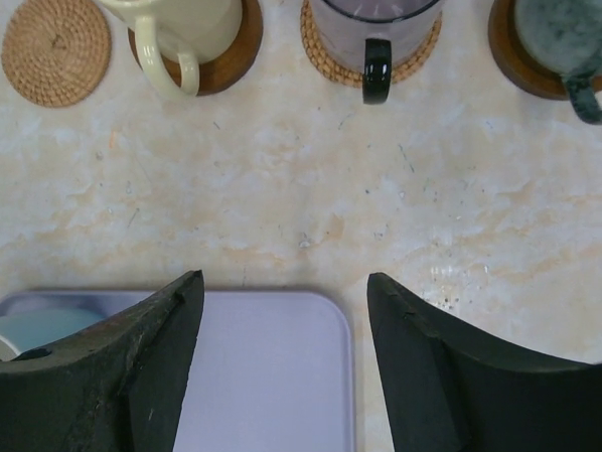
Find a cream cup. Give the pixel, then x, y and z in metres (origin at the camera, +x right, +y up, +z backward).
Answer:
[180, 19], at (-0.074, 0.128, -0.242)

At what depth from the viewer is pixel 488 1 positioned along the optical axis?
0.973ft

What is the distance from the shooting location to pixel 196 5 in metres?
0.24

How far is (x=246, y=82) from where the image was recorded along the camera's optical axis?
0.32 meters

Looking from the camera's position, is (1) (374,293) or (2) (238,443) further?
(2) (238,443)

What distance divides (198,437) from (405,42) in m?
0.33

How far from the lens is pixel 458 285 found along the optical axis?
0.30 metres

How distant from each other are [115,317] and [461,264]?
0.26 metres

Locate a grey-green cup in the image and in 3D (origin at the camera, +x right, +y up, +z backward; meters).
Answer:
[568,29], at (0.152, 0.112, -0.225)

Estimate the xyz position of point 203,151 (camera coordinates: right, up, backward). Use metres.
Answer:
(-0.079, 0.060, -0.319)

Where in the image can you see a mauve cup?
(377, 9)

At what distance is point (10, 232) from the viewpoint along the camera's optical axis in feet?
1.11

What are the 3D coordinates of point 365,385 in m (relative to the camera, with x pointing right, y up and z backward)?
(0.051, -0.124, -0.306)

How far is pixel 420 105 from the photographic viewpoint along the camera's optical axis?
0.30 metres

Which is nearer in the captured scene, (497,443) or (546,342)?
(497,443)

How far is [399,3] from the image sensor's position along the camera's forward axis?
0.25 meters

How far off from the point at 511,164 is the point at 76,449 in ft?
1.03

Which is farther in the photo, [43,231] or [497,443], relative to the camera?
[43,231]

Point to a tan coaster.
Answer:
(56,45)

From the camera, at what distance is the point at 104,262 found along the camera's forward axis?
328 millimetres

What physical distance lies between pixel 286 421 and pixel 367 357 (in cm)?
8.3
